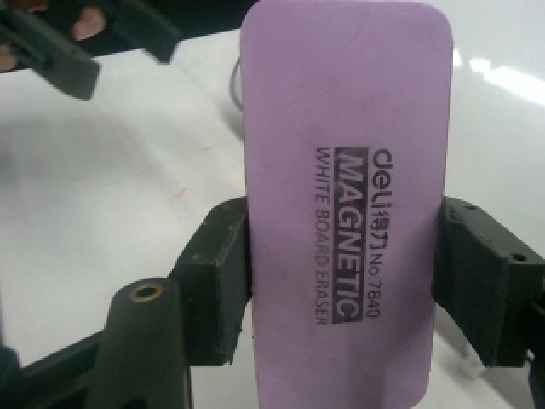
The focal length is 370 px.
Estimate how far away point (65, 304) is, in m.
0.208
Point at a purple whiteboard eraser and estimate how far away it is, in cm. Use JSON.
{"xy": [348, 60], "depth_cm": 8.1}
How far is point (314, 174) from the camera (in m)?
0.085
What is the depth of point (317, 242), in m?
0.088
